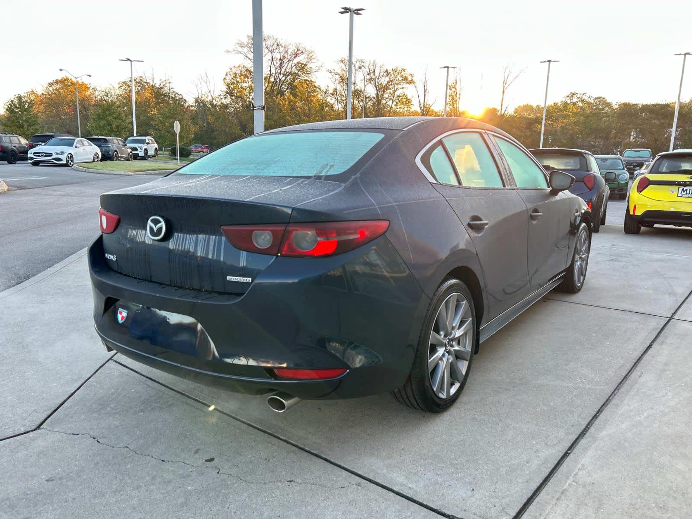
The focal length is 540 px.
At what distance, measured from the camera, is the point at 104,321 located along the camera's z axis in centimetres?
275

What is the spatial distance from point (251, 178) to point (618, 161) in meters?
18.5

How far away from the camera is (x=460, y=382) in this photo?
9.80ft

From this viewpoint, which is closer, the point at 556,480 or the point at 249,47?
the point at 556,480

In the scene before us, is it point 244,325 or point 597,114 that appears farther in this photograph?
point 597,114

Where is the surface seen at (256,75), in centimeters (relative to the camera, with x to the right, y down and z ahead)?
(-199, -412, 1205)

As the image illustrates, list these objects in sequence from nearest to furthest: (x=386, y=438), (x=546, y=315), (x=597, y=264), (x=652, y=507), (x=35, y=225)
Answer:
(x=652, y=507)
(x=386, y=438)
(x=546, y=315)
(x=597, y=264)
(x=35, y=225)

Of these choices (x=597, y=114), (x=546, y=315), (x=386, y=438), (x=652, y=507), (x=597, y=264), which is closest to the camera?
(x=652, y=507)

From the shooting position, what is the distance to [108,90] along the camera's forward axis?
69.0 m

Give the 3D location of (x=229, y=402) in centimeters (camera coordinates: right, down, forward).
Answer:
(-65, 81, 304)

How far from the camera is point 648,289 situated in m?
5.45

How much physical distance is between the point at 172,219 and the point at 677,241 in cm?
894

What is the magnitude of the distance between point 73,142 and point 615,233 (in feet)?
88.5

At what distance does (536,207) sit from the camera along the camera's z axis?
3.92 metres

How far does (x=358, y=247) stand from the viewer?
223 centimetres

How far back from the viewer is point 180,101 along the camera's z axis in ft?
177

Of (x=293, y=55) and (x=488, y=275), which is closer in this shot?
(x=488, y=275)

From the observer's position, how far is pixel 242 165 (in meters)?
2.94

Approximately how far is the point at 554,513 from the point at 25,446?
241 cm

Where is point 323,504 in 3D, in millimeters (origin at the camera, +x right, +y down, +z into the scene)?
(-91, 986, 2172)

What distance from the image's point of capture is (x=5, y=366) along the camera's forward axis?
349cm

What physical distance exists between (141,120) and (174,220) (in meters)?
63.3

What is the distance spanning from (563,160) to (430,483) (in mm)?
8678
